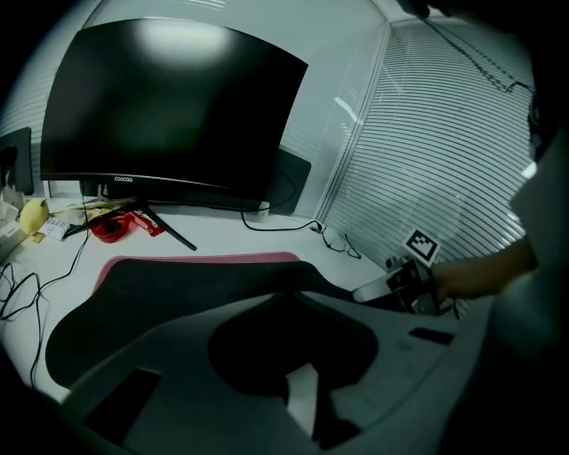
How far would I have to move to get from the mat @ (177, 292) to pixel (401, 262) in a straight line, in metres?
0.368 metres
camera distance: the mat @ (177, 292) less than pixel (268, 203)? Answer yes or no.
Yes
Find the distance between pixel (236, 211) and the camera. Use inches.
18.3 inches
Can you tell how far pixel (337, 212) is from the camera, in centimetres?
67.8 centimetres
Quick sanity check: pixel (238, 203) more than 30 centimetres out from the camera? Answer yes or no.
Yes
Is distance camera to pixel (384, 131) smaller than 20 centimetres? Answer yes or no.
No
